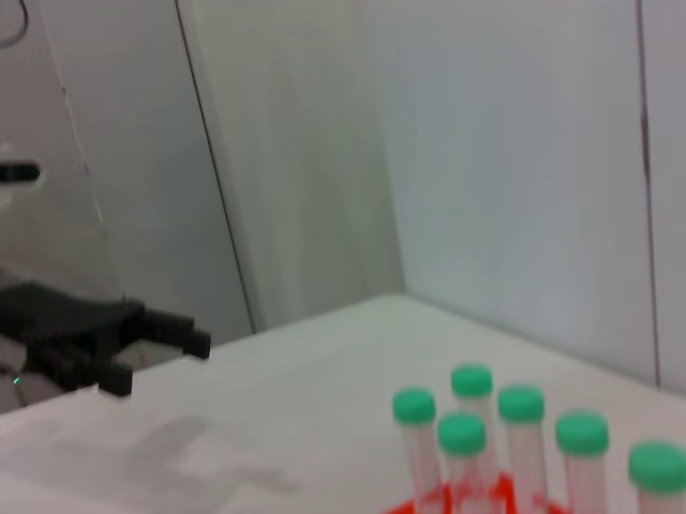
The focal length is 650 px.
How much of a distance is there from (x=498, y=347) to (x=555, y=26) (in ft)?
1.07

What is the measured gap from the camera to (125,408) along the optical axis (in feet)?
2.29

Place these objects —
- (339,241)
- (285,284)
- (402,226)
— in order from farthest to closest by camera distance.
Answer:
(285,284), (339,241), (402,226)

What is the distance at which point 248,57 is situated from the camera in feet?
4.20

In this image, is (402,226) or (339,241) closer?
(402,226)

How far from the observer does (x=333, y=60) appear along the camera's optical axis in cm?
101.5

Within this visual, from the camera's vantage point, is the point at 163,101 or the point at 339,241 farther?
the point at 163,101

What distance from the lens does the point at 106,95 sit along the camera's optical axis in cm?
148.1

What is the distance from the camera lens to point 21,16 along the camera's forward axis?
1.38 m

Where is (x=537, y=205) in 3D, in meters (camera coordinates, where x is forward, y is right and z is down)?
(0.601, 0.173, -0.050)

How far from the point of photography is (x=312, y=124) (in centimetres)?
112.3

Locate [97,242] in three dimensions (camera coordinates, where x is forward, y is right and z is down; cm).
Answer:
(153.5, -59.5, -3.8)

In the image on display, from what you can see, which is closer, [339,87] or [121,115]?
[339,87]

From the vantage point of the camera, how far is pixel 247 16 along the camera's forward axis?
1.23 meters

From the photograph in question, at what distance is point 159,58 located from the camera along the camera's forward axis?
1.50m

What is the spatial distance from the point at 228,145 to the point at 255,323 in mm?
477

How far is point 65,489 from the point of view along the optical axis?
55.2 cm

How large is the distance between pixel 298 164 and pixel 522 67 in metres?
0.69

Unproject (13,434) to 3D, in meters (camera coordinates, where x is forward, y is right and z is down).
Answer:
(0.678, -0.348, 0.182)

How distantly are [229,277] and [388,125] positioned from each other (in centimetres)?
95.8

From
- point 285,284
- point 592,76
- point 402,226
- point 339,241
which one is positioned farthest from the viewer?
point 285,284

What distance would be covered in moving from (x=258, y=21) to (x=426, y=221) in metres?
0.62

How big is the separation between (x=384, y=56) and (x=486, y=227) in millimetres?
247
